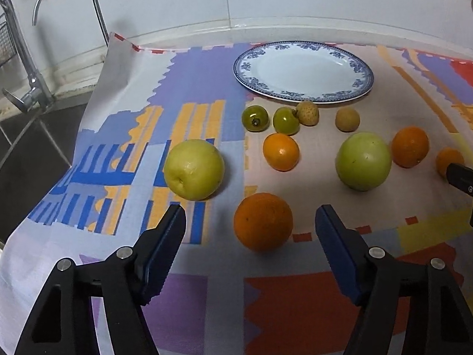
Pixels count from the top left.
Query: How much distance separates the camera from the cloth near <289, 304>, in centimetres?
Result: 12.3 centimetres
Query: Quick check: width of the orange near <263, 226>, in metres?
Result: 0.039 metres
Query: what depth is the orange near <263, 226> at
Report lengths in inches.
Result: 5.3 inches
